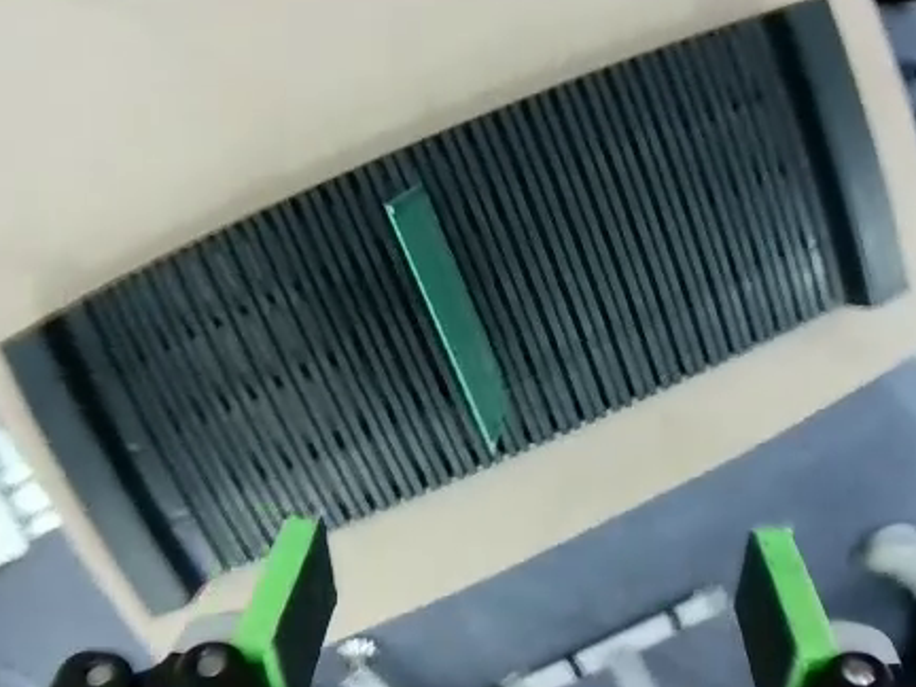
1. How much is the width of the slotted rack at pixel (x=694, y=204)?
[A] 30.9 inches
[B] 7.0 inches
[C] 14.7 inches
B
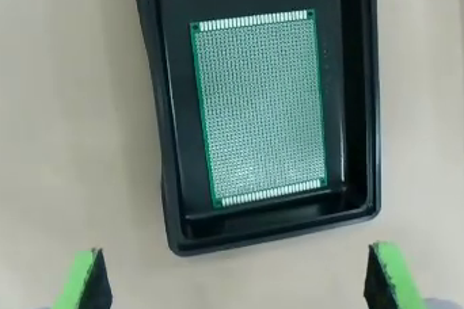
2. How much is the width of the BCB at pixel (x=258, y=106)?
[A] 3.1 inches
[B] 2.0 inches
A
